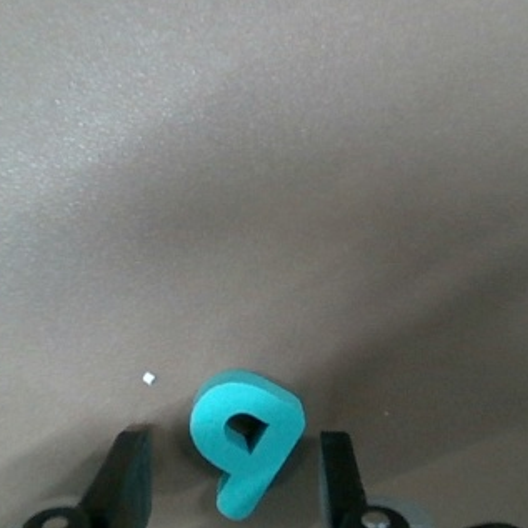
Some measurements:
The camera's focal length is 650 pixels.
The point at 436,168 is 0.0 cm above the table.
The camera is 15.4 cm above the table.
